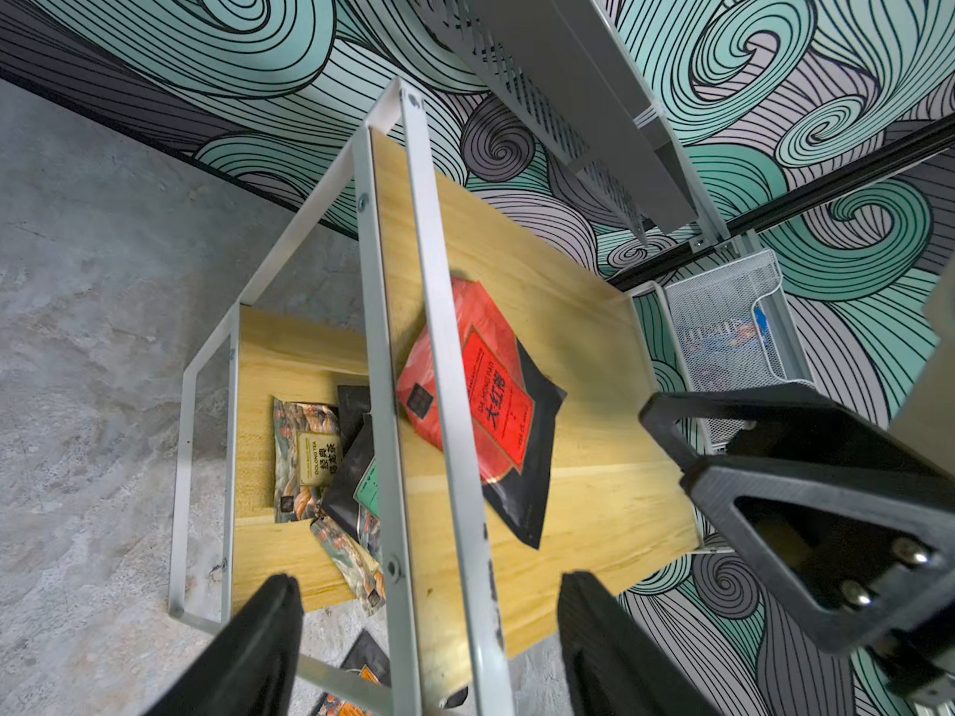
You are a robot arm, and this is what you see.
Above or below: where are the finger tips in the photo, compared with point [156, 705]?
In the photo, the finger tips are above point [156, 705].
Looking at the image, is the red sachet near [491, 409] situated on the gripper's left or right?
Going by the photo, right.
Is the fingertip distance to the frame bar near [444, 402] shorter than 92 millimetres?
yep
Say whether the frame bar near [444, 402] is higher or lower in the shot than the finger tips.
The frame bar near [444, 402] is higher in the shot.
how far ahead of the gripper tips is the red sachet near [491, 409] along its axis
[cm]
7.6 centimetres forward.
